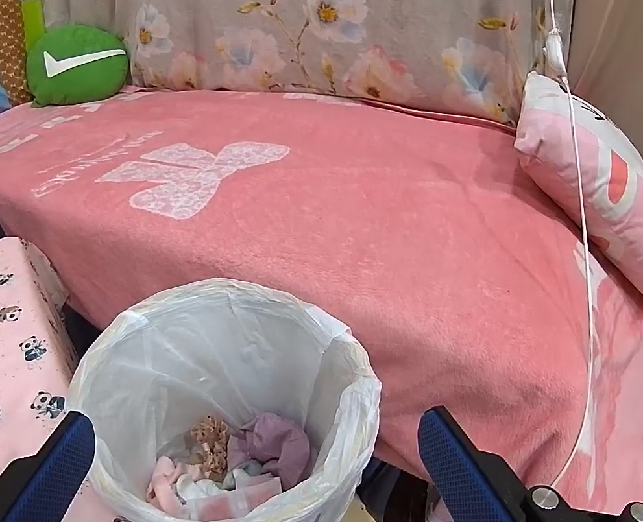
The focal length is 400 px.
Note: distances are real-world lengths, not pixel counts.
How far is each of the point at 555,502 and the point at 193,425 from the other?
45.5 centimetres

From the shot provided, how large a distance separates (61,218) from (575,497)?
2.271 ft

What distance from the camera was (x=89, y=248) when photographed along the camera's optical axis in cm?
47.6

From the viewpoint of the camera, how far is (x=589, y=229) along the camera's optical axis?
0.516m

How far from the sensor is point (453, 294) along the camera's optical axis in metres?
0.371

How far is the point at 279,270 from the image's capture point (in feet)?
1.261

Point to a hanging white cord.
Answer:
(585,245)

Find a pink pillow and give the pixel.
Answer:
(605, 194)

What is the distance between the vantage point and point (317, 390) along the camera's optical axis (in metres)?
0.385

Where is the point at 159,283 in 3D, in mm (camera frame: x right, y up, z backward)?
(-190, -24, -446)

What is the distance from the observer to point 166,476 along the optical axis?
1.179 feet

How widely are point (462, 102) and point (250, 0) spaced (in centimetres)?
56.2

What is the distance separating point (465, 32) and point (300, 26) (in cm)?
38.3

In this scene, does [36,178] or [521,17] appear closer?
[36,178]

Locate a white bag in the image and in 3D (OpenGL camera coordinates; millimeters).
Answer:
[229, 324], at (-94, -65, -403)

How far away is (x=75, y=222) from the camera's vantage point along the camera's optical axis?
470 millimetres

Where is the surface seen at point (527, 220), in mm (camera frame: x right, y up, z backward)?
(286, 62, -503)

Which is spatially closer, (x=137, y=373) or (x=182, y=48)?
(x=137, y=373)

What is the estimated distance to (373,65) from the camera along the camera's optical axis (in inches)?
33.71

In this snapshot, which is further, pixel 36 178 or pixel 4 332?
pixel 36 178
